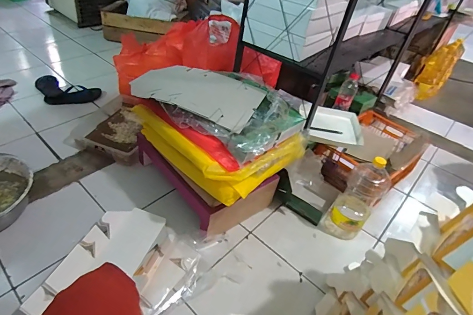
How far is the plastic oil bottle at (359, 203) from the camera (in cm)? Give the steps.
Endpoints: (384, 158), (331, 235)
Physical span ≈ 28.9 cm
Apparent span = √((384 - 331)² + (235 - 158)²) = 93 px
Focal length ≈ 300 px
Distance = focal length × physical span / apparent span = 300 × 28.9 / 93 = 93.2 cm
